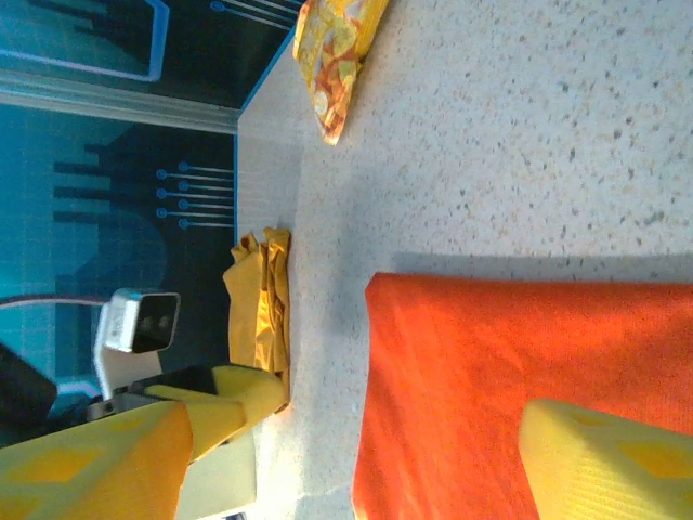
how far r the fingers from the yellow snack packet @ (336, 29)
Say it as you would aloud.
Answer: Three hundred forty-eight millimetres
